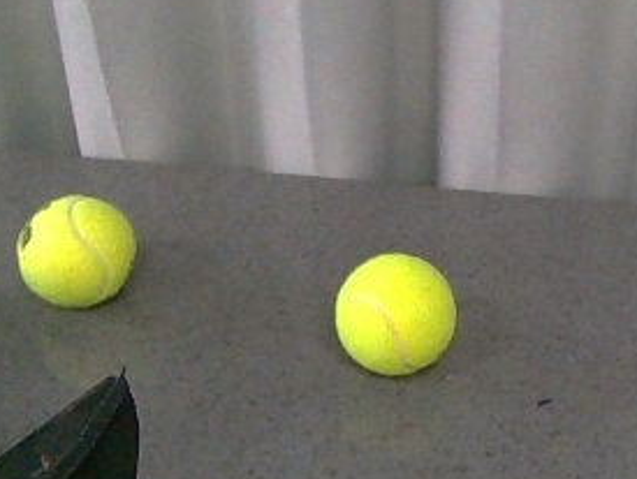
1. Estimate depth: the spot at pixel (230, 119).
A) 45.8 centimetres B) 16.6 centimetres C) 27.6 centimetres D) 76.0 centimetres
D
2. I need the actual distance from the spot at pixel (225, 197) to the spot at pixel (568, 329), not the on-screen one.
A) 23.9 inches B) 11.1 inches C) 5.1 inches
B
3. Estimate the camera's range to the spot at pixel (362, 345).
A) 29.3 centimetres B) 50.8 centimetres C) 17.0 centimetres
B
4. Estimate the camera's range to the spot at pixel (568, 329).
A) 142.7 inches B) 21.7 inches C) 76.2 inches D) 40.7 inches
B
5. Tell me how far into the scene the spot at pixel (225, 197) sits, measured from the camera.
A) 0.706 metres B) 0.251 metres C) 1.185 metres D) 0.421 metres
A
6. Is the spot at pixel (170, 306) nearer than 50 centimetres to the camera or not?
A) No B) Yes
A
